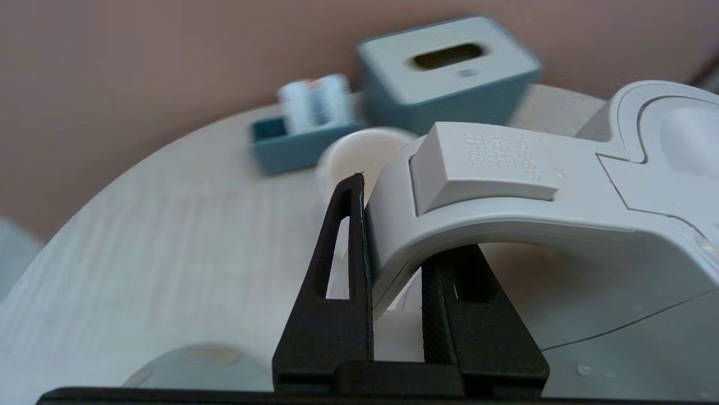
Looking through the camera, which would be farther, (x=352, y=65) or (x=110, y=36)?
(x=352, y=65)

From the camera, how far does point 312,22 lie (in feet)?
1.331

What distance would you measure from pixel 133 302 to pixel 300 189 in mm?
192

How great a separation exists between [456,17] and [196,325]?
0.440m

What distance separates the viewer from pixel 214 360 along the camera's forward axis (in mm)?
298

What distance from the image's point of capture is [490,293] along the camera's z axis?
0.286 ft

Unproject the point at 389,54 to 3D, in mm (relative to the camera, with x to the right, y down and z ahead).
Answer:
(33, -167, 399)

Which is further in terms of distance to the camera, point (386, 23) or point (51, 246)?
point (386, 23)

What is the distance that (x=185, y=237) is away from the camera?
14.55 inches

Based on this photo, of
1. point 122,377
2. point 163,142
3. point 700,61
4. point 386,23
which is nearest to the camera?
point 122,377

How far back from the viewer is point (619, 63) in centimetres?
55.5

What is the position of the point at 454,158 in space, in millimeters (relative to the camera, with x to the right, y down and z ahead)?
(21, -11, 83)

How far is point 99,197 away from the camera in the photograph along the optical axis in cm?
39.4

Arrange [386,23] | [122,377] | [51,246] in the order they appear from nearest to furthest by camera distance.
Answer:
[122,377] < [51,246] < [386,23]

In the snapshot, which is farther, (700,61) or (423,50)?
(700,61)

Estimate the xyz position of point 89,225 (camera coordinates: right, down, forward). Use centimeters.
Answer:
(-27.8, 1.9, 37.2)

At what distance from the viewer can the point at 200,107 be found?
46.2 centimetres

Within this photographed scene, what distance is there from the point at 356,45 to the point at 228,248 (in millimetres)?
279

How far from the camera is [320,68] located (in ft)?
1.497

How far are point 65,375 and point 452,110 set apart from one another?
1.387 ft

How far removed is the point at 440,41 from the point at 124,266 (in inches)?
16.08

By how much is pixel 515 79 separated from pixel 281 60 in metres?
0.267

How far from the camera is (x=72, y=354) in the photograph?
299 mm
